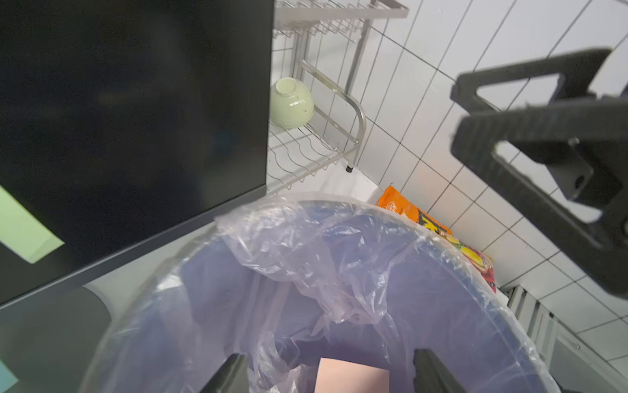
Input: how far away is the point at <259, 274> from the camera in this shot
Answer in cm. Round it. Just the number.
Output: 17
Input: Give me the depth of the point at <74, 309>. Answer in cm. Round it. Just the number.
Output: 34
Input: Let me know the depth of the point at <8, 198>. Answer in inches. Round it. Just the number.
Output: 6
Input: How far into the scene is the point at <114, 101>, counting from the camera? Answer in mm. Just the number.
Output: 163
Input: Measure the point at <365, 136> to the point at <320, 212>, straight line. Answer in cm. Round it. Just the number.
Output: 50
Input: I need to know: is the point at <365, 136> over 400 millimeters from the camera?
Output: yes
